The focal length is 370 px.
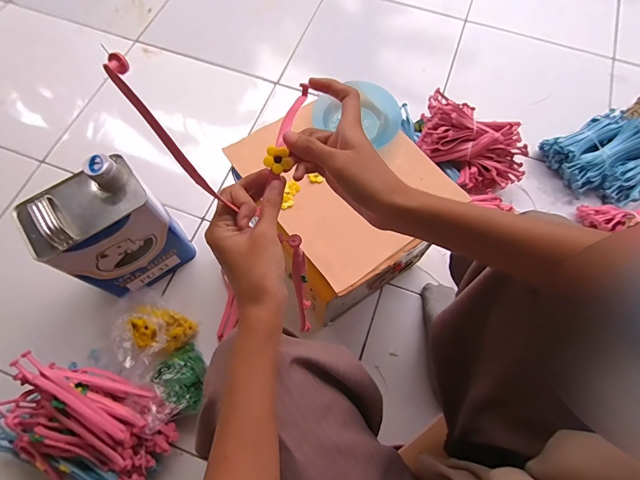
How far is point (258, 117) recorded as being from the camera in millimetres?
914

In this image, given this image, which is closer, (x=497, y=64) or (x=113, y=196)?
(x=113, y=196)

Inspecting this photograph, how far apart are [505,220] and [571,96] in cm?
85.7

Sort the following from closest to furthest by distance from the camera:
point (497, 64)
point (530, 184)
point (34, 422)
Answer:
point (34, 422), point (530, 184), point (497, 64)

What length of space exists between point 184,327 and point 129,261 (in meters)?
0.146

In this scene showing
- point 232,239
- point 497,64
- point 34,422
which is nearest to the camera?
point 232,239

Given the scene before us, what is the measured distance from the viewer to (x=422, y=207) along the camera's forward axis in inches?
11.06

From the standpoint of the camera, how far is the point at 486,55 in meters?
0.974

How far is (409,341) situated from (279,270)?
0.465 metres

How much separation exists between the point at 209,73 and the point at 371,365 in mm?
779

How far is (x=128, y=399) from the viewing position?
1.877 feet

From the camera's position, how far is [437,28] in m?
1.034

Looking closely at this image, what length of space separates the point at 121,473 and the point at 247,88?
81.4 cm

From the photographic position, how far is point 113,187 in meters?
0.528

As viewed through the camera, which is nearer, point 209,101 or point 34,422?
point 34,422

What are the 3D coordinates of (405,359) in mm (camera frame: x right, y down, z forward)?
(156, 218, 670)

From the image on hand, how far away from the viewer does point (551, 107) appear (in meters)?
0.927

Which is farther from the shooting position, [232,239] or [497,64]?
[497,64]

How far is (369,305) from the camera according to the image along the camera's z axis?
710 mm

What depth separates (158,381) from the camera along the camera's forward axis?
561mm

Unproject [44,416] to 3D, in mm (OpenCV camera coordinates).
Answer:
(-395, 253, 527)

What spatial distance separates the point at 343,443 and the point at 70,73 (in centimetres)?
103.9

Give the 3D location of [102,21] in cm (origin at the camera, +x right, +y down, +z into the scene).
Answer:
(-56.9, -57.4, 96.5)
